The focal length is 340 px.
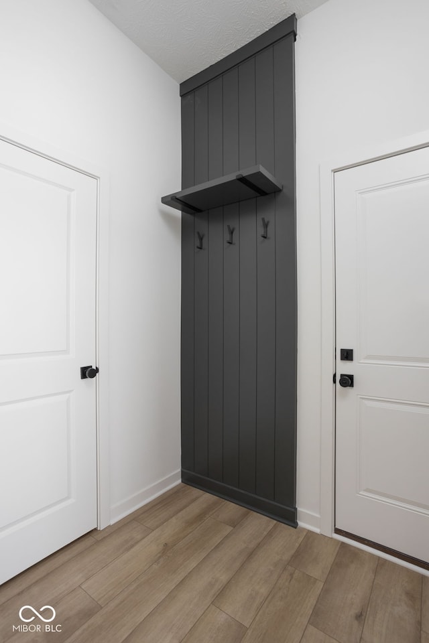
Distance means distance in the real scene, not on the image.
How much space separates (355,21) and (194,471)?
2.95 m

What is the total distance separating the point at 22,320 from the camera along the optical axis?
162 centimetres

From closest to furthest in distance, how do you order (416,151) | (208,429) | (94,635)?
(94,635)
(416,151)
(208,429)

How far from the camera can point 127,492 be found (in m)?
2.14

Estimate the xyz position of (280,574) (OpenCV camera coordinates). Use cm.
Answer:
(32, 121, 162)

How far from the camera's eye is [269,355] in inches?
83.1

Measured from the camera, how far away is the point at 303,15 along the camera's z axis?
199cm

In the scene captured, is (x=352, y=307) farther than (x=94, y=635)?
Yes

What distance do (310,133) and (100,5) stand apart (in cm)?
141

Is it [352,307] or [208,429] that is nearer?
[352,307]

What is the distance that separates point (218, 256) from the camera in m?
2.35

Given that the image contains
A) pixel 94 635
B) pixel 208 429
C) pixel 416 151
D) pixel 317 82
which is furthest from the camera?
pixel 208 429

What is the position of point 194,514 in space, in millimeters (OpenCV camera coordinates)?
(-128, 1211, 2113)

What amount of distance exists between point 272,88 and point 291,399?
192 cm

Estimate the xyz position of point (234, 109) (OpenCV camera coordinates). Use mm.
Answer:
(133, -1424, 2264)

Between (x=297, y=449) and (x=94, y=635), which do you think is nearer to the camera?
(x=94, y=635)

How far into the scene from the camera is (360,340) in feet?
6.00

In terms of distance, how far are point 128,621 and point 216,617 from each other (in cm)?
36

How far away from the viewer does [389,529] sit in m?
1.73

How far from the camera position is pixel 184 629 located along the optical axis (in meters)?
1.34

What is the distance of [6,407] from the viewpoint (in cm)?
157

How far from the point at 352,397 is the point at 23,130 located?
2154mm

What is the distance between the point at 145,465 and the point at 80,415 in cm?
66
